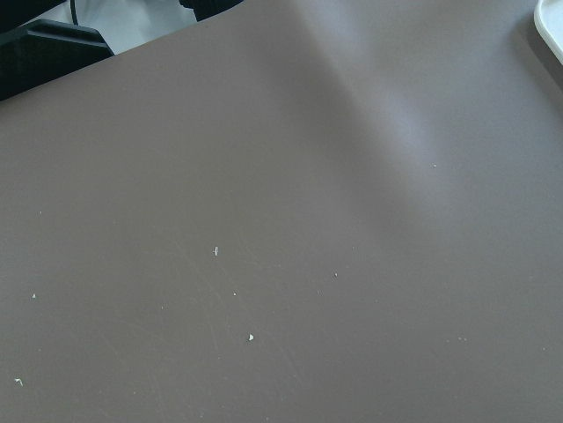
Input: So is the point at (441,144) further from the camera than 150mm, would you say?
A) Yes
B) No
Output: A
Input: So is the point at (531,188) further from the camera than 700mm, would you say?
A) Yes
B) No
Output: B
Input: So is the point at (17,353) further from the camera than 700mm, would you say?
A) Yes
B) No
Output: B
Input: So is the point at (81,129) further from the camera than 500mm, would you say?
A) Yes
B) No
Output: B
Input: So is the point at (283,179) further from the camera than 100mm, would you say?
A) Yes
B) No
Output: A
